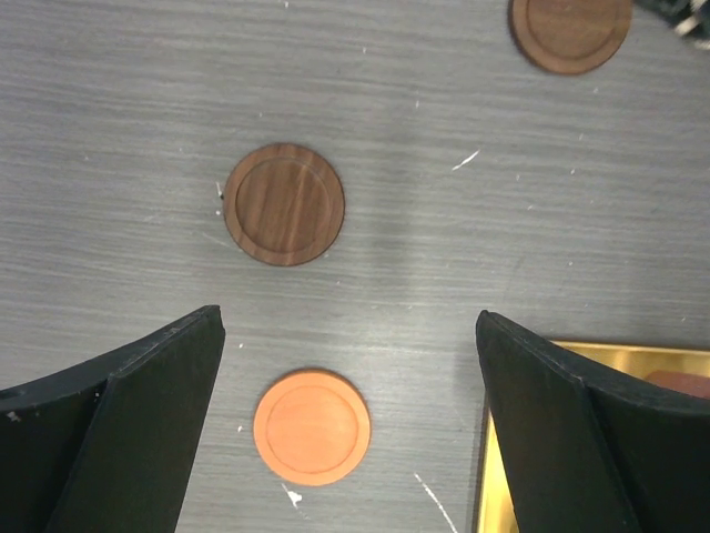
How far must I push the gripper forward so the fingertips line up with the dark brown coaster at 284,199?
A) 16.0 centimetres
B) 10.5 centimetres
A
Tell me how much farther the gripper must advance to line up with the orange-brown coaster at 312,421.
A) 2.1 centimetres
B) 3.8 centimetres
B
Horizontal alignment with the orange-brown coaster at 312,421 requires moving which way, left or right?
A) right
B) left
B
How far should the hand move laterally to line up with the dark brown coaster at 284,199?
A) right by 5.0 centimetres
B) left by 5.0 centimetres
B
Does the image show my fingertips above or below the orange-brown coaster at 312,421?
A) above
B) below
A
